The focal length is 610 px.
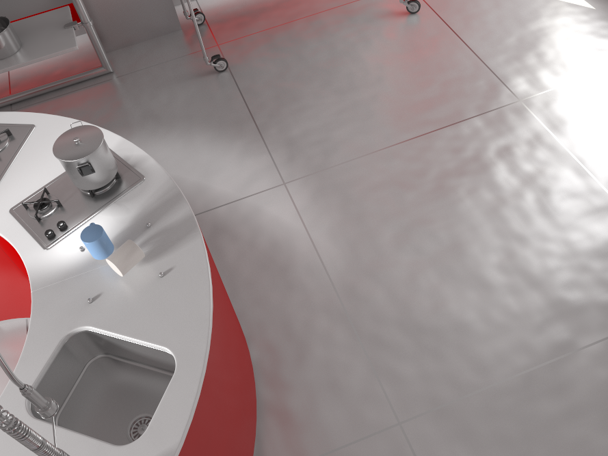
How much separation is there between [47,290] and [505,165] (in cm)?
241

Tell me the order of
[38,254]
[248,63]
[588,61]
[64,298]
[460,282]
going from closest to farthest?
1. [64,298]
2. [38,254]
3. [460,282]
4. [588,61]
5. [248,63]

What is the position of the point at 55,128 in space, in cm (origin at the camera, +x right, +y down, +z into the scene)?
(-107, -43, 260)

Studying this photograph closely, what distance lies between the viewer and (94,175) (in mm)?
2230

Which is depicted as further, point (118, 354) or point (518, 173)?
point (518, 173)

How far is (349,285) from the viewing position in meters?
2.97

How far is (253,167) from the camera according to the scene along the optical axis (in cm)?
355

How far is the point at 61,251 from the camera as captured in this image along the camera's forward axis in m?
2.16

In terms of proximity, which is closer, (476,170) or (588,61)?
(476,170)

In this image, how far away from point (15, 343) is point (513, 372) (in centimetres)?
236

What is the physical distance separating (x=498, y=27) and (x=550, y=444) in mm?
2801

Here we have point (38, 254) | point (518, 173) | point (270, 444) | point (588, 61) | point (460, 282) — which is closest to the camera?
point (38, 254)

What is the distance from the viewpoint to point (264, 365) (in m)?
2.76

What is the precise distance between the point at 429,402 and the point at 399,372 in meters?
0.18

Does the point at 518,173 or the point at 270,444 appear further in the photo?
the point at 518,173

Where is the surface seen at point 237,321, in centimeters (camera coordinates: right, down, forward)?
(-28, 40, 257)

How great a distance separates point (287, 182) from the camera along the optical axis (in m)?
3.44

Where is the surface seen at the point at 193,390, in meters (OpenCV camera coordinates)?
(-0.32, 0.48, 1.77)

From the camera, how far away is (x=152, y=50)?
443 centimetres

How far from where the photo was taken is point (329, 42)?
4.22 m

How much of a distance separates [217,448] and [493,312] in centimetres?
144

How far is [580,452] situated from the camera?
92.8 inches

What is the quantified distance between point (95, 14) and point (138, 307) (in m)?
3.01
